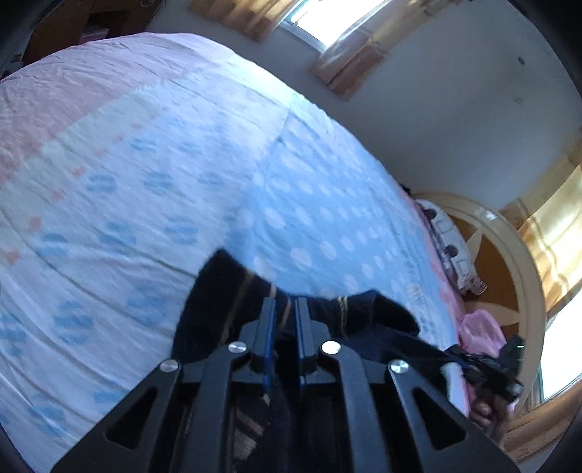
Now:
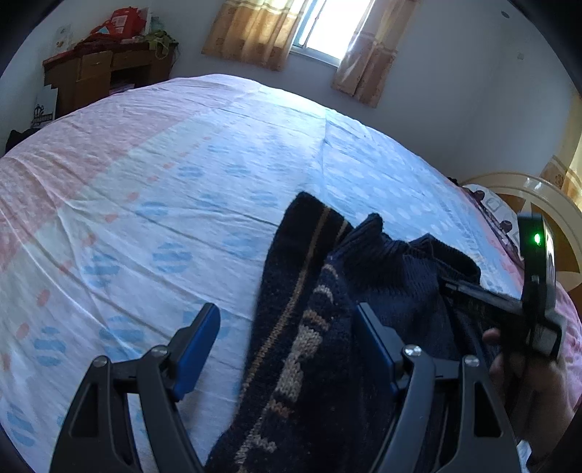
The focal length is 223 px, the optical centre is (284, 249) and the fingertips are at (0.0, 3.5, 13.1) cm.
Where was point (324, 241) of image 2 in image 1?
[244, 314]
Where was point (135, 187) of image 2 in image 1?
[38, 207]
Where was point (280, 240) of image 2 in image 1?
[190, 317]
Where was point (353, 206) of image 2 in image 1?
[291, 238]
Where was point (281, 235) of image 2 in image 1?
[191, 311]
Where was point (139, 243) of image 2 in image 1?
[40, 300]
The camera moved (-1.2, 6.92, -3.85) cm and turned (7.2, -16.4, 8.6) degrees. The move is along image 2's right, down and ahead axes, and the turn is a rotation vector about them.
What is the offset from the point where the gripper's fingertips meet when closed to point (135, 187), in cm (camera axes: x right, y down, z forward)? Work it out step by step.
Match in image 1: (38, 207)
Lens distortion: too large to triangulate
Depth by eye ≈ 17.6 cm
Right of the camera ≈ -14.5 cm
Down from the camera ≈ -6.1 cm
From the fingertips = (right, down, depth) - fingertips = (-14.5, -6.1, 17.6) - (0.0, 3.5, 13.1) = (-14.5, -9.6, 4.5) cm
Between the fingers? no
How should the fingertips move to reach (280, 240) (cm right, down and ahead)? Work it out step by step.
Match in image 1: (190, 317)
Lens distortion: large, but it mostly cancels out here
With the camera's turn undone = (190, 317) rotated by (-7.2, 16.4, -8.6) degrees = (269, 352)
Disparity in y = 352 - 240 = 112 px
Pixels from centre = 352 - 249 = 103 px
Depth = (focal length · move down - pixels from centre · move ahead) / disparity = (223 · 6.92 - 103 · (-3.85)) / 112 = (1543.16 - (-396.55)) / 112 = 1939.71 / 112 = 17.3 cm
Right of the camera = (x - centre x) · depth / focal length = (280 - 284) · 17.3 / 223 = -0.3 cm
Down from the camera = (y - centre y) · depth / focal length = (240 - 249) · 17.3 / 223 = -0.7 cm
From the fingertips = (right, down, depth) - fingertips = (-0.3, -0.7, 17.3) - (0.0, 3.5, 13.1) = (-0.3, -4.2, 4.2) cm
Between the fingers? no
